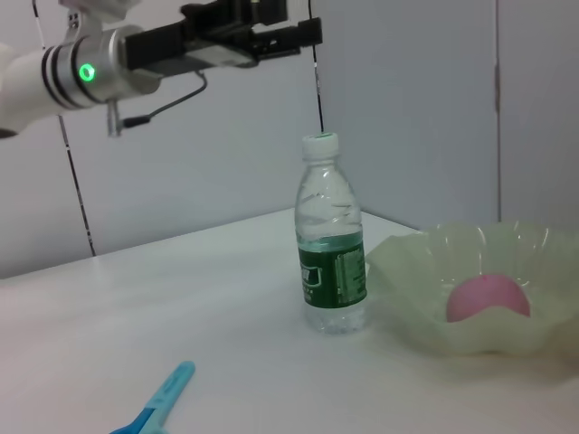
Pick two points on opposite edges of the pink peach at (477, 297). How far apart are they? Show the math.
Actual size ≈ 6.0 cm
Edge pixels: (448, 300), (525, 294)
Size in pixels = √((525 - 448)² + (300 - 294)²) = 77 px
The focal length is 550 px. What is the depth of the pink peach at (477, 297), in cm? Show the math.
Distance = focal length · actual size / size in pixels = 550 · 6.0 / 77 = 42.9 cm
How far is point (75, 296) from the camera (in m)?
0.66
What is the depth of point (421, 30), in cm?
65.1
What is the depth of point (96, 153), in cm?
78.3
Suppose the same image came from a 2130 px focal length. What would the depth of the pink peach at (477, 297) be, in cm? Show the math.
Distance = focal length · actual size / size in pixels = 2130 · 6.0 / 77 = 166.0 cm
